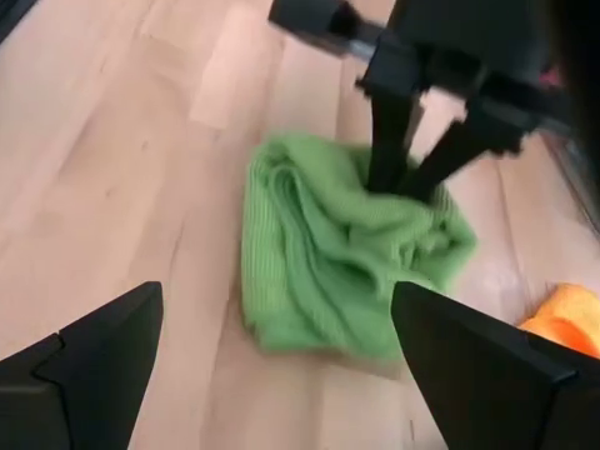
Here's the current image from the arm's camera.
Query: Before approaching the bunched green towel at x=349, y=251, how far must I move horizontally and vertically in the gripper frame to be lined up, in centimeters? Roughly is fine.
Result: right by 4, then down by 2
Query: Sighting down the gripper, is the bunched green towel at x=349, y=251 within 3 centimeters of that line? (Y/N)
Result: N.
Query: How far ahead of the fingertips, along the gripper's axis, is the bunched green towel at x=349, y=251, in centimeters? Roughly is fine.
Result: 8
